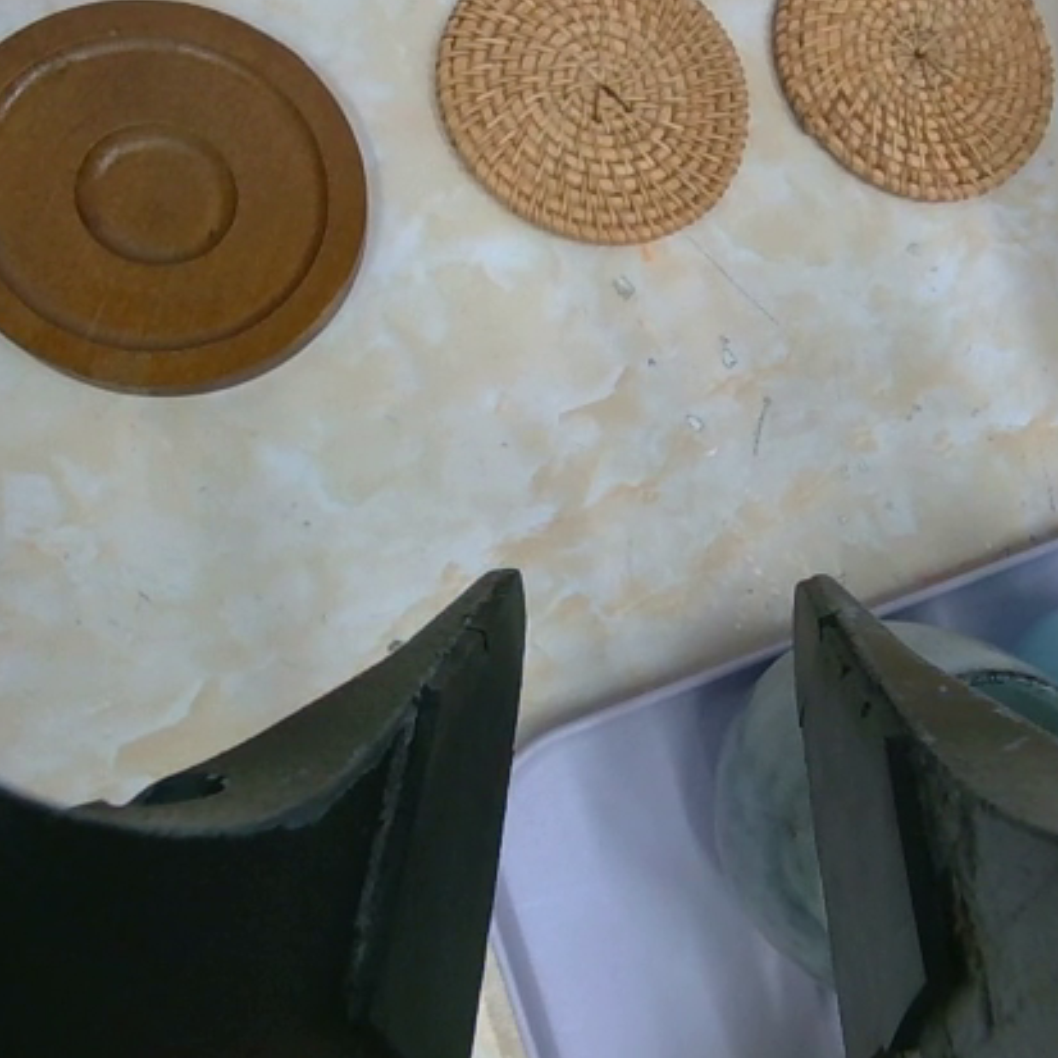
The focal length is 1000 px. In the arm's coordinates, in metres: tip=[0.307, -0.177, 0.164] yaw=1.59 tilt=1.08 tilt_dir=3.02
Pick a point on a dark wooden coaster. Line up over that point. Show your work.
Dark wooden coaster: at (147, 183)
Spot straight below the gripper: (539, 632)
Offset right in the picture ≈ -0.113 m
Offset up in the picture ≈ 0.119 m
Picture right, in the arm's axes = (cos(yaw), sin(yaw)) = (cos(1.59), sin(1.59)) = (-0.019, 1.000)
Picture up, in the arm's axes = (-sin(yaw), cos(yaw)) = (-1.000, -0.019)
Move = offset right × picture right + offset up × picture up = -0.113 × (-0.019, 1.000) + 0.119 × (-1.000, -0.019) = (-0.117, -0.115) m
New position = tip + move = (0.307, -0.177) + (-0.117, -0.115) = (0.190, -0.292) m
Distance to move = √((-0.117)² + (-0.115)²) = 0.164 m
Lined up before the move (within 0.02 m)? 0.164 ≥ 0.02, so no
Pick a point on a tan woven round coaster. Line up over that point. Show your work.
Tan woven round coaster: at (593, 93)
Spot straight below the gripper: (539, 632)
Offset right in the picture ≈ 0.011 m
Offset up in the picture ≈ 0.164 m
Picture right, in the arm's axes = (cos(yaw), sin(yaw)) = (cos(1.59), sin(1.59)) = (-0.019, 1.000)
Picture up, in the arm's axes = (-sin(yaw), cos(yaw)) = (-1.000, -0.019)
Move = offset right × picture right + offset up × picture up = 0.011 × (-0.019, 1.000) + 0.164 × (-1.000, -0.019) = (-0.164, 0.008) m
New position = tip + move = (0.307, -0.177) + (-0.164, 0.008) = (0.143, -0.169) m
Distance to move = √((-0.164)² + 0.008²) = 0.164 m
Lined up before the move (within 0.02 m)? 0.164 ≥ 0.02, so no
